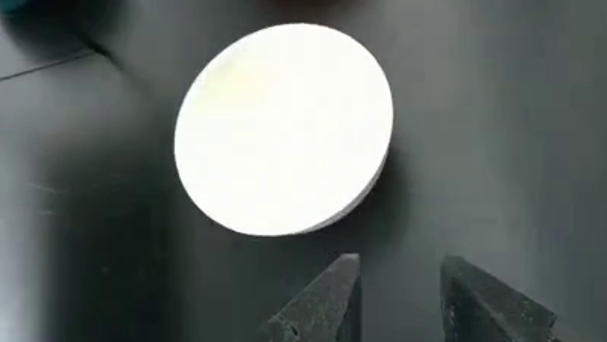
Between the point at (289,74) and the point at (76,68), the nearer to the camera turns out to be the point at (289,74).
Between the point at (414,201) and the point at (74,100), the nearer to the camera turns out to be the point at (414,201).
Between the point at (359,219) and the point at (27,280), the nearer to the camera turns out to be the point at (359,219).
The camera is separated from the point at (104,327) by 39.3 cm.
